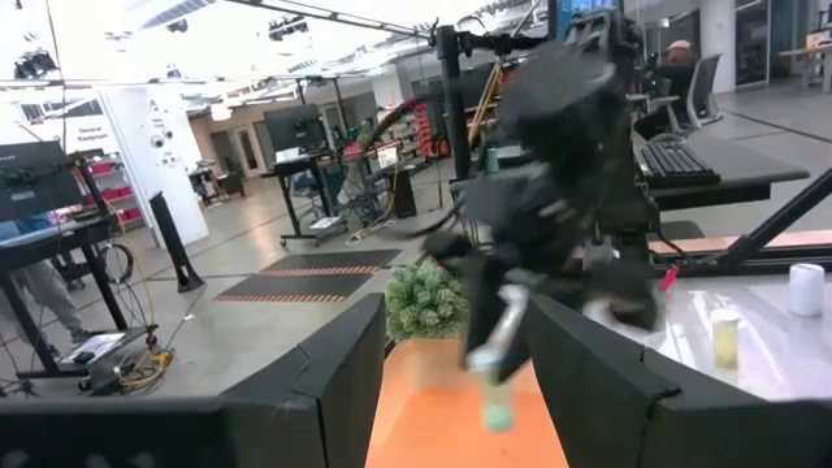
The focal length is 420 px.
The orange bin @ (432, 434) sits 40.7 cm from the gripper's fingertips.
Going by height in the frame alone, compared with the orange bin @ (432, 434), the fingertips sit higher.
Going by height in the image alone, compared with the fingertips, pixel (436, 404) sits lower.
